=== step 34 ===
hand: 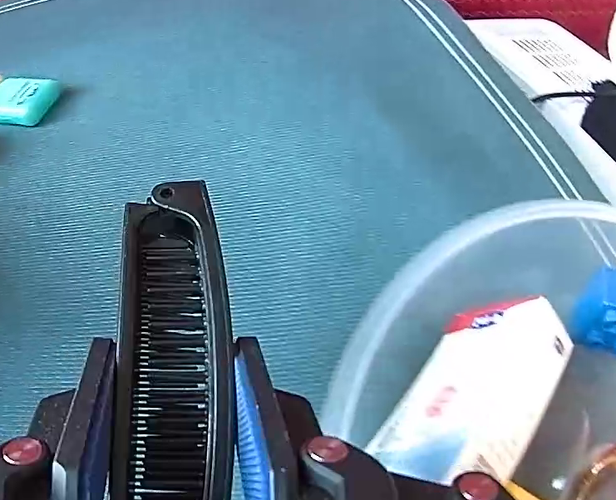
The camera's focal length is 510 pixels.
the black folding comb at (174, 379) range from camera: 4.2 in
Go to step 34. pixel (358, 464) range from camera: 3.1 in
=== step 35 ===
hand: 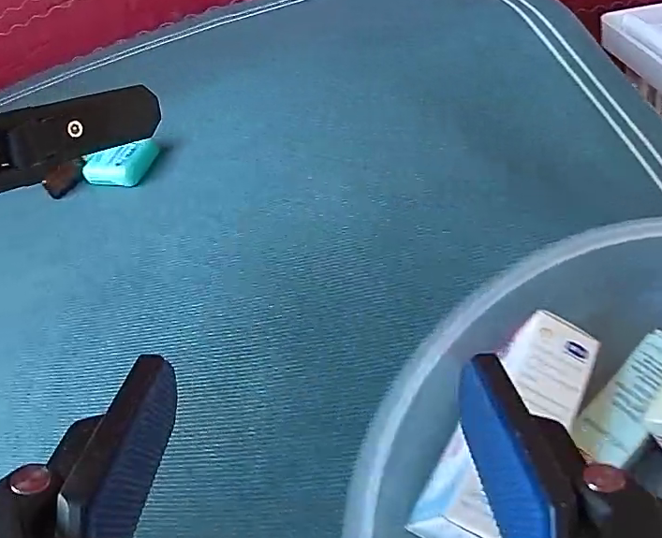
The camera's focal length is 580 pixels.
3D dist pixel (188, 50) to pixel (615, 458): 20.0 in
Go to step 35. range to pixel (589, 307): 8.5 in
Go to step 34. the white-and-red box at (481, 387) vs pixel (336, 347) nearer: The white-and-red box at (481, 387)
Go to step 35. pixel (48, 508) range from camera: 2.9 in
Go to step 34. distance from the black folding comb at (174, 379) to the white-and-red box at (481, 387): 3.6 in
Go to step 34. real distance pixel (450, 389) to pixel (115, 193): 7.8 in
